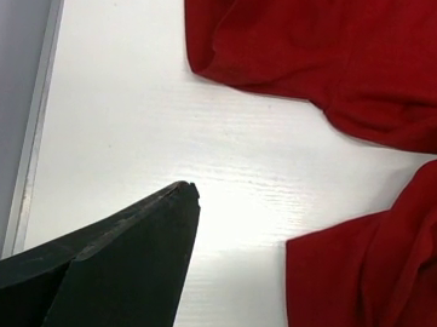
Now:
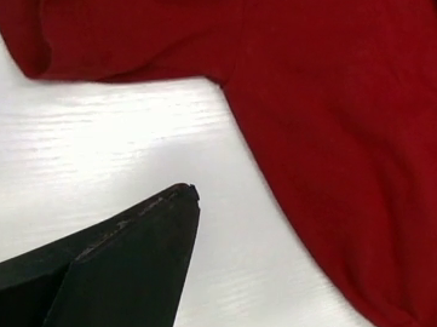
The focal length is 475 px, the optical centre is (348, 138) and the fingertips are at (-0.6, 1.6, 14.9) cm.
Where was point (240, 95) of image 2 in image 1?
[335, 120]
